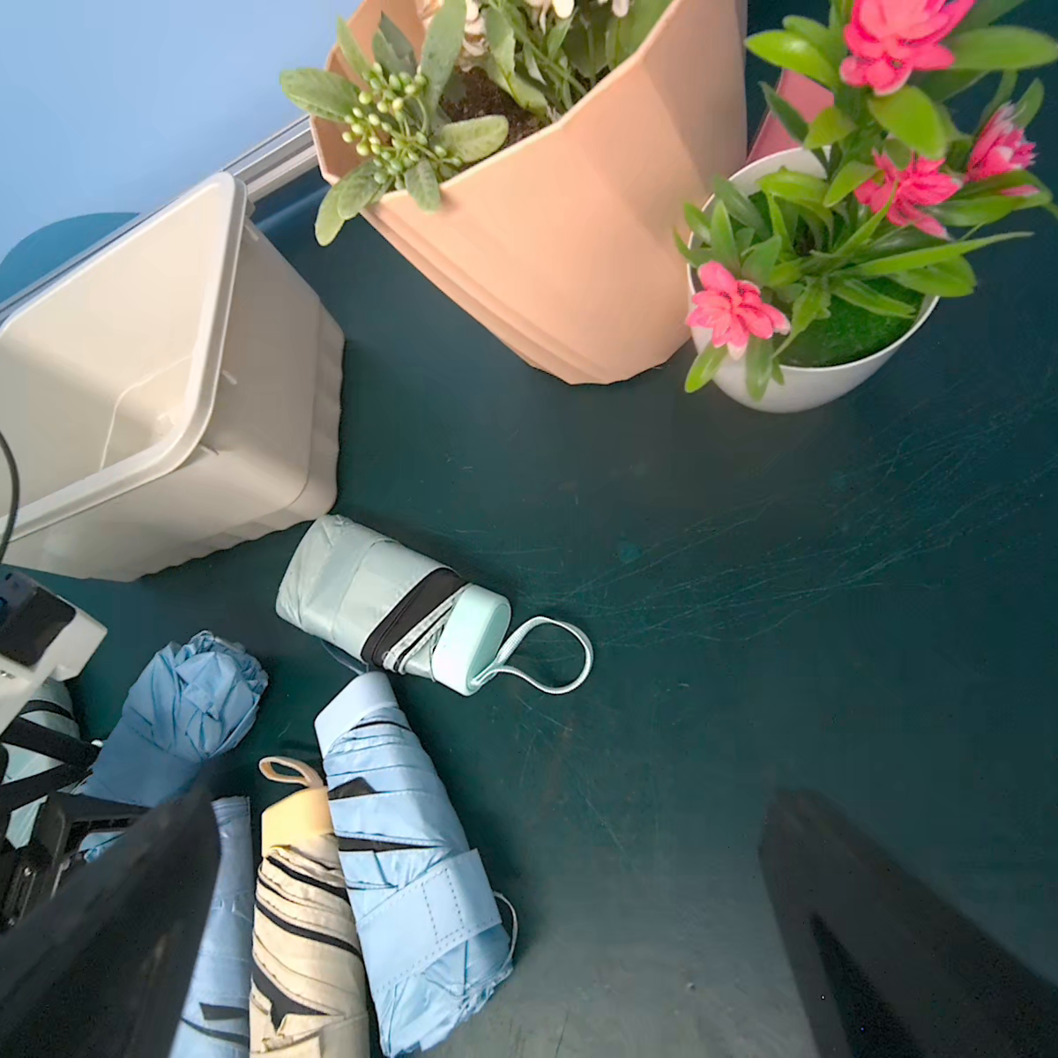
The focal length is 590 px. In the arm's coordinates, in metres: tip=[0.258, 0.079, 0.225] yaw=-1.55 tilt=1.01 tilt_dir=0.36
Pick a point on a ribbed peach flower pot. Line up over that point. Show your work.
Ribbed peach flower pot: pixel (547, 240)
Where the gripper would land: (707, 831)
Gap right in the picture: about -0.010 m
Gap up in the picture: about 0.205 m
Picture right, in the arm's axes = (cos(yaw), sin(yaw)) = (cos(-1.55), sin(-1.55)) = (0.021, -1.000)
Picture up, in the arm's axes = (-sin(yaw), cos(yaw)) = (1.000, 0.021)
Move = gap right * picture right + gap up * picture up = -0.010 * (0.021, -1.000) + 0.205 * (1.000, 0.021) = (0.205, 0.014) m
New position = tip + move = (0.258, 0.079) + (0.205, 0.014) = (0.463, 0.093) m
Length of the move = sqrt(0.205^2 + 0.014^2) = 0.205 m
Lined up before moving (within 0.02 m)? 0.205 >= 0.02, so no
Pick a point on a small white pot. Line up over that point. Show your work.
Small white pot: pixel (817, 387)
Where the gripper would land: (707, 831)
Gap right in the picture: about 0.080 m
Gap up in the picture: about 0.163 m
Picture right, in the arm's axes = (cos(yaw), sin(yaw)) = (cos(-1.55), sin(-1.55)) = (0.021, -1.000)
Picture up, in the arm's axes = (-sin(yaw), cos(yaw)) = (1.000, 0.021)
Move = gap right * picture right + gap up * picture up = 0.080 * (0.021, -1.000) + 0.163 * (1.000, 0.021) = (0.165, -0.077) m
New position = tip + move = (0.258, 0.079) + (0.165, -0.077) = (0.423, 0.002) m
Length of the move = sqrt(0.165^2 + (-0.077)^2) = 0.182 m
Lined up before moving (within 0.02 m)? 0.182 >= 0.02, so no
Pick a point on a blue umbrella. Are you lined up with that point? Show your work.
Blue umbrella: pixel (429, 923)
Where the gripper would land: (707, 831)
Gap right in the picture: about -0.126 m
Gap up in the picture: about -0.038 m
Picture right, in the arm's axes = (cos(yaw), sin(yaw)) = (cos(-1.55), sin(-1.55)) = (0.021, -1.000)
Picture up, in the arm's axes = (-sin(yaw), cos(yaw)) = (1.000, 0.021)
Move = gap right * picture right + gap up * picture up = -0.126 * (0.021, -1.000) + (-0.038) * (1.000, 0.021) = (-0.041, 0.125) m
New position = tip + move = (0.258, 0.079) + (-0.041, 0.125) = (0.217, 0.204) m
Length of the move = sqrt((-0.041)^2 + 0.125^2) = 0.132 m
Lined up (within 0.02 m)? 0.132 >= 0.02, so no
